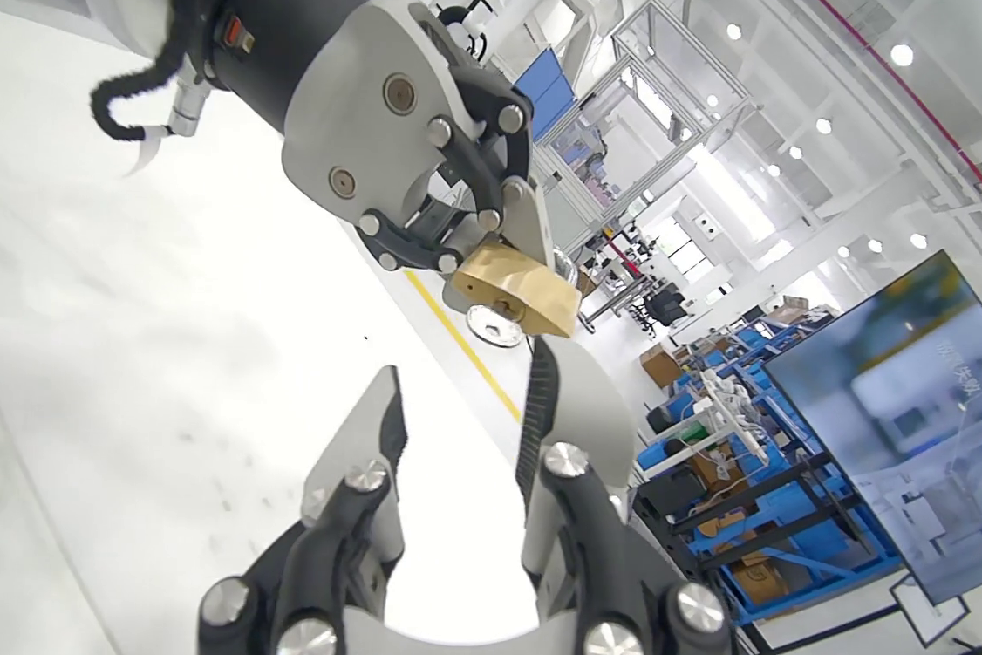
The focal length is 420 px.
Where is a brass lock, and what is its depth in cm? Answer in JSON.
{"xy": [501, 279], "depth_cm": 15.2}
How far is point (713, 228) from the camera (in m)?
5.634
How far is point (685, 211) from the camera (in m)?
5.724
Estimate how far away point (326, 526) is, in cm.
7.7
